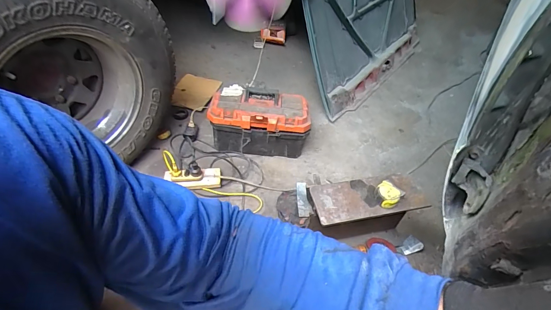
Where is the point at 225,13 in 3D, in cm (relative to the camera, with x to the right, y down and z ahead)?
(-20.1, -57.1, 128.7)

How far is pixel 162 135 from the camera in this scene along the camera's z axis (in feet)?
4.336

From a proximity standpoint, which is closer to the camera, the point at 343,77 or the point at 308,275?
the point at 308,275

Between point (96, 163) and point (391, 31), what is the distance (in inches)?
83.97

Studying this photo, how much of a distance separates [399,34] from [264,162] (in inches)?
56.84

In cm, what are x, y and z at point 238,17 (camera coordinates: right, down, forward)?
(-14.8, -55.0, 127.9)

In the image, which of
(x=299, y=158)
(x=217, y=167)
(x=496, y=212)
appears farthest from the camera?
(x=299, y=158)

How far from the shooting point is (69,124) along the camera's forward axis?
0.830 feet

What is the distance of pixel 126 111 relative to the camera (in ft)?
3.532

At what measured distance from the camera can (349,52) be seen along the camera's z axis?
1.668 m

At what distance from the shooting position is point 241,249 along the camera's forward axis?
1.068 feet

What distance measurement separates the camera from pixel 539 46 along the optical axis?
425 mm

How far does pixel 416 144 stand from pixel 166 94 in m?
1.148

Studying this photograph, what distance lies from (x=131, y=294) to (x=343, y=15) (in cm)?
157.9

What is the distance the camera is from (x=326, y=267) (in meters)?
0.289

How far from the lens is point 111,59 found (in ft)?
3.103

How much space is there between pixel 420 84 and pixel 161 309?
2.010 metres

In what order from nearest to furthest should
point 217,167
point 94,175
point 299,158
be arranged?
point 94,175
point 217,167
point 299,158

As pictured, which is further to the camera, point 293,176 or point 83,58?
point 293,176

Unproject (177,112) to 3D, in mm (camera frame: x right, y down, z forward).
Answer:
(-457, -198, 1483)

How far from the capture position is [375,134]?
1.538 metres

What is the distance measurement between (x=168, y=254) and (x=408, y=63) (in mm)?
2237

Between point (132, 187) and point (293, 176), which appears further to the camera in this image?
point (293, 176)
